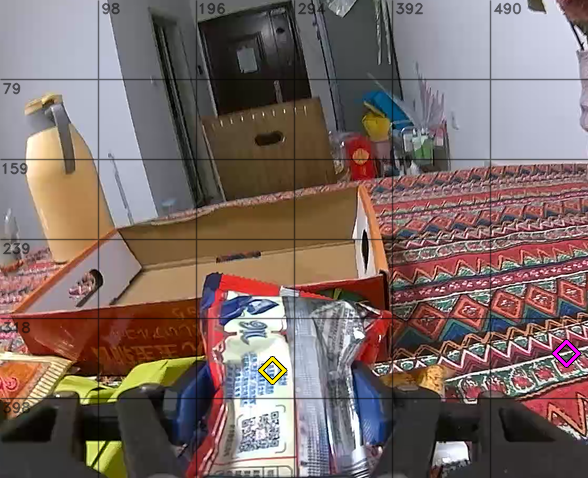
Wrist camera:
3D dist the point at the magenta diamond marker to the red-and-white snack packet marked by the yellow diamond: 23.0 cm
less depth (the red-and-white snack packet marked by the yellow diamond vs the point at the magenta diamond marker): the red-and-white snack packet marked by the yellow diamond
